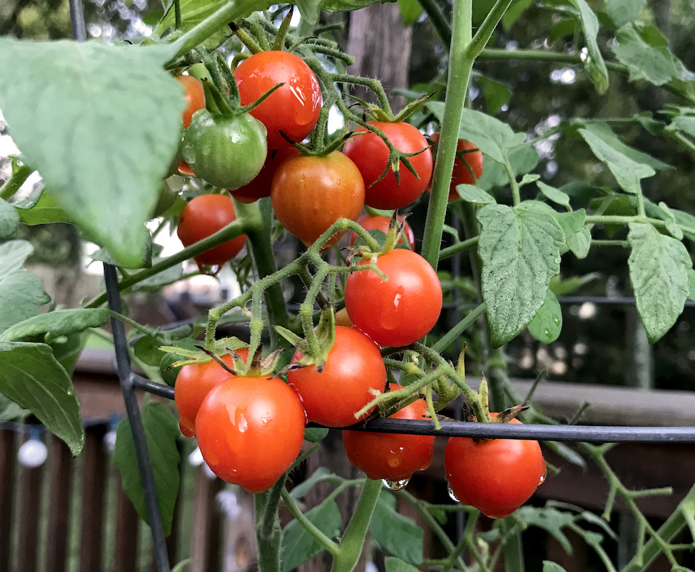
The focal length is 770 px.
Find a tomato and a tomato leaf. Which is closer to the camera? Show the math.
Tomato: at (251, 430), depth ≈ 21.4 cm
Tomato leaf: at (516, 263), depth ≈ 23.8 cm
Compare the depths: 21.4 < 23.8
Answer: tomato
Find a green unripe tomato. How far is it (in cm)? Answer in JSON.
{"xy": [225, 148], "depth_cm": 22.2}
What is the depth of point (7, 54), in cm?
16.7
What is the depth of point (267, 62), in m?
0.24
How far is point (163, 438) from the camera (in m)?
0.34
